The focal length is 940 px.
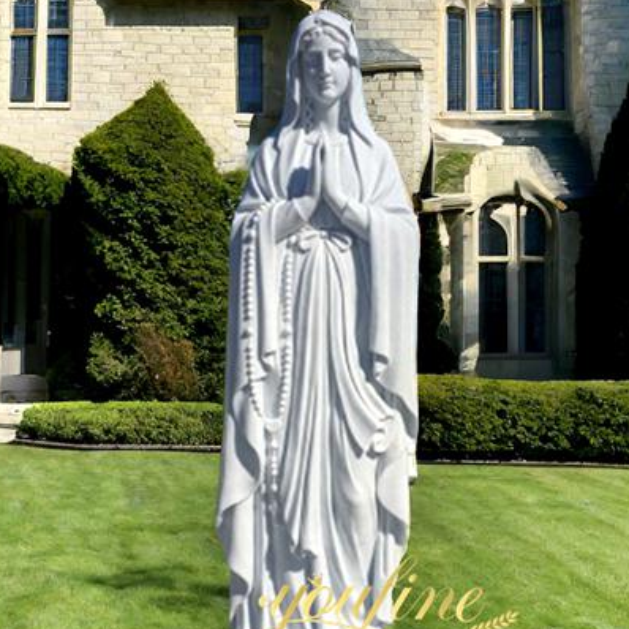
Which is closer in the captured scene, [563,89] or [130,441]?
[130,441]

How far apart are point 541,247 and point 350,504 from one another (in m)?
14.8

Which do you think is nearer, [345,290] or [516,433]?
[345,290]

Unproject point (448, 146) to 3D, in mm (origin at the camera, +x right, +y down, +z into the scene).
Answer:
(2513, -3177, 17527)

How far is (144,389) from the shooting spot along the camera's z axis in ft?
54.9

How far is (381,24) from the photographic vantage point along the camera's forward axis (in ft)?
59.1

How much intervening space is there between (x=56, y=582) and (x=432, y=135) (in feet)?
40.6

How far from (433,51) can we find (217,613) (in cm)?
1407

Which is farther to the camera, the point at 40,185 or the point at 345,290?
the point at 40,185

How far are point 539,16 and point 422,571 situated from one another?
14.3 m

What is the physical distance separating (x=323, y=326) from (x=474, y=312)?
42.4 feet

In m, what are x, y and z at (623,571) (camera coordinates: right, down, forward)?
(2.65, 2.19, 8.25)

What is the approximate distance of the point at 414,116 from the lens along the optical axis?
16.7 meters

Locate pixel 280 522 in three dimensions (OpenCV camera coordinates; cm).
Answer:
(-15, 89, 411)

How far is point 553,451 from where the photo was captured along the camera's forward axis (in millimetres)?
13556

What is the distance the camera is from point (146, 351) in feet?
54.3

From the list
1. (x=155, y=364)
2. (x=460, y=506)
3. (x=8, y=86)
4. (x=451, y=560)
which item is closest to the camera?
(x=451, y=560)

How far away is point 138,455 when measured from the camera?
13698 mm

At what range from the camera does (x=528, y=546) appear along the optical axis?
891cm

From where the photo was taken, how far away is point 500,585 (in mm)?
7755

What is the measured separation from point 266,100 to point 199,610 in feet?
46.3

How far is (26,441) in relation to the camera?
582 inches

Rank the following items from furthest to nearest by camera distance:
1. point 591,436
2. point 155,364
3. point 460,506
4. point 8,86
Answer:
point 8,86
point 155,364
point 591,436
point 460,506
